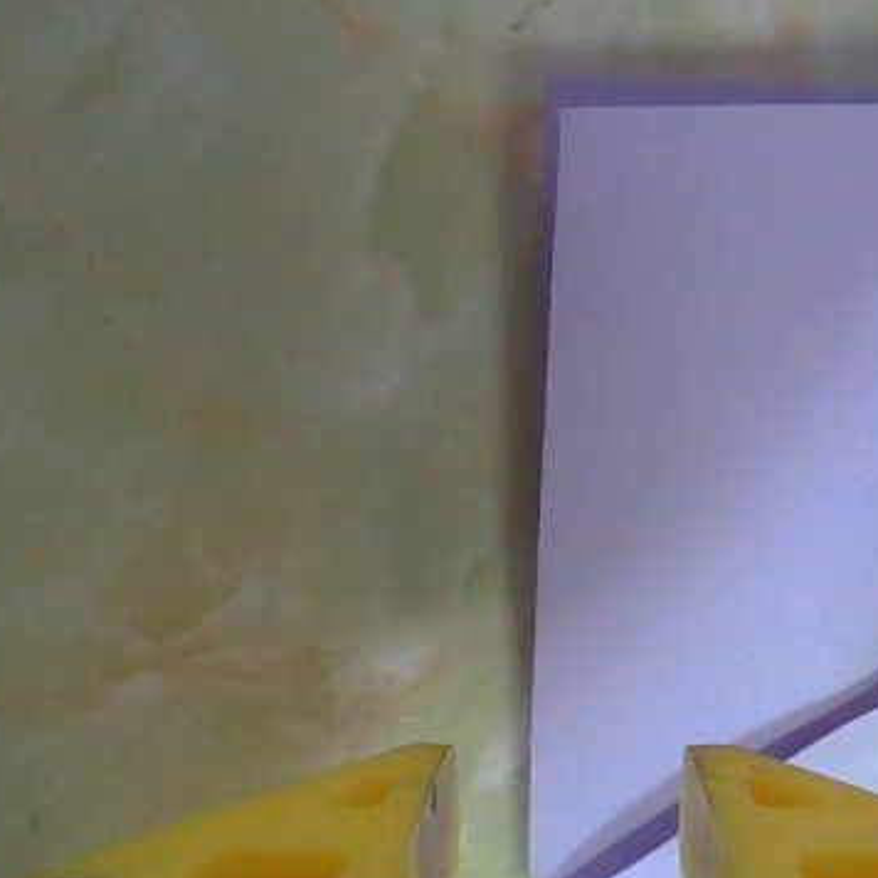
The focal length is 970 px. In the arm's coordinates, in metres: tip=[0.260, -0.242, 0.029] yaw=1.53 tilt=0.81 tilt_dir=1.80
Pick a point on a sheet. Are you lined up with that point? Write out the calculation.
Sheet: at (780, 455)
Spot straight below the gripper: (457, 662)
Offset right in the picture: about 0.058 m
Offset up in the picture: about 0.011 m
Picture right, in the arm's axes = (cos(yaw), sin(yaw)) = (cos(1.53), sin(1.53)) = (0.041, 0.999)
Picture up, in the arm's axes = (-sin(yaw), cos(yaw)) = (-0.999, 0.041)
Move = offset right * picture right + offset up * picture up = 0.058 * (0.041, 0.999) + 0.011 * (-0.999, 0.041) = (-0.009, 0.058) m
Target = tip + move = (0.260, -0.242) + (-0.009, 0.058) = (0.251, -0.184) m
Length of the move = sqrt((-0.009)^2 + 0.058^2) = 0.059 m
Lined up (within 0.02 m)? 0.059 >= 0.02, so no
